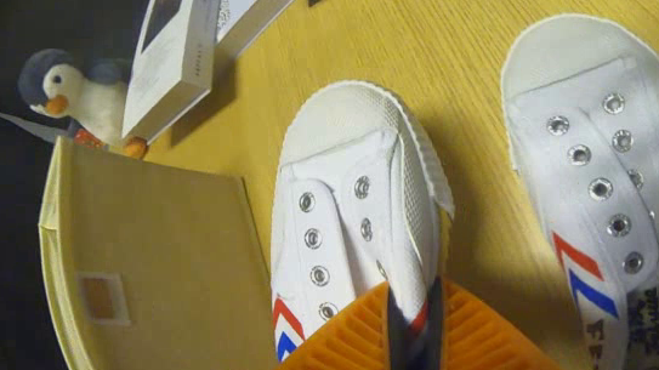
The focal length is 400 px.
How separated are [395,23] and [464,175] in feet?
0.465

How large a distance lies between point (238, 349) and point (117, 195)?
0.482ft

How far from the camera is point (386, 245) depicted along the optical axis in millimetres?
133

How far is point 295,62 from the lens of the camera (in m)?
0.340

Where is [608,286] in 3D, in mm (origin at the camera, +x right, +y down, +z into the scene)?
(97, 47, 114)

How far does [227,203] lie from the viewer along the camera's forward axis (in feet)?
1.100

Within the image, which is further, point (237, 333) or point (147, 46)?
point (147, 46)

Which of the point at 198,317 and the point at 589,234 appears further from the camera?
the point at 198,317

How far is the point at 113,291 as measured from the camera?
0.709 feet

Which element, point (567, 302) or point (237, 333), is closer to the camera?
point (567, 302)

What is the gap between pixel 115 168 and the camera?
26.3 centimetres

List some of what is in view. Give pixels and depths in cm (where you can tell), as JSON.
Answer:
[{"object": "storage box", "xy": [162, 274], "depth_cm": 25.2}, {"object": "penguin toy", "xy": [70, 98]}]

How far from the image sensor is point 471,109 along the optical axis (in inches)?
8.74

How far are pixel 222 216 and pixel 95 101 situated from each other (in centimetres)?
32.1

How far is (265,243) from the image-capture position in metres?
0.337

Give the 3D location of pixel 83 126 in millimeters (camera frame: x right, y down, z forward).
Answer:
(-394, -84, 535)

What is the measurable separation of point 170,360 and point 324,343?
0.554 ft

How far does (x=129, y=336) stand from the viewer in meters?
0.207
